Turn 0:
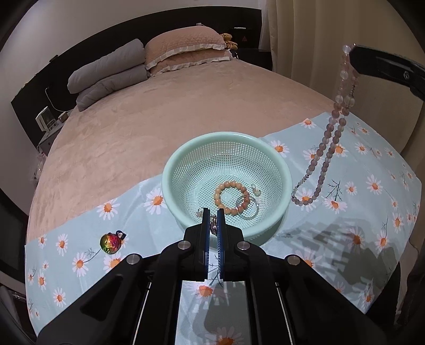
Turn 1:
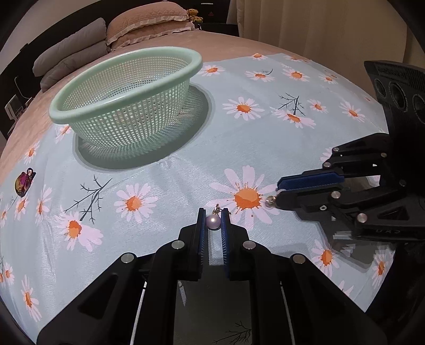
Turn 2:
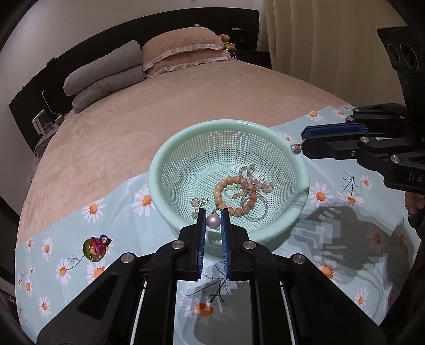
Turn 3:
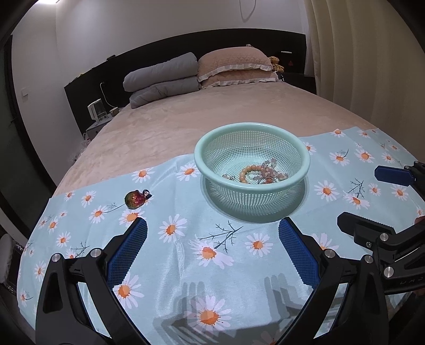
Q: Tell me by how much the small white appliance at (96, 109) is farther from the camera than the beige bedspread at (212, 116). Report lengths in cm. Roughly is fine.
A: 64 centimeters
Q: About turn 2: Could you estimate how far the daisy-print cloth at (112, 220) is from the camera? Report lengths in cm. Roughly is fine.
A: 24 centimeters
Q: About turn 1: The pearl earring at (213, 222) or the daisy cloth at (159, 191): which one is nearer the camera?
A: The pearl earring
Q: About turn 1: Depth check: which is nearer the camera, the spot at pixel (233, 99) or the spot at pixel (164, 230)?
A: The spot at pixel (164, 230)
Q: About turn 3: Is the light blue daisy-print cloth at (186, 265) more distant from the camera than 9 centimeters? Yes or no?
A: Yes
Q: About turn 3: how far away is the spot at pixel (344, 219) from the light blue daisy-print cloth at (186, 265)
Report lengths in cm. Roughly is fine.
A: 20 centimeters
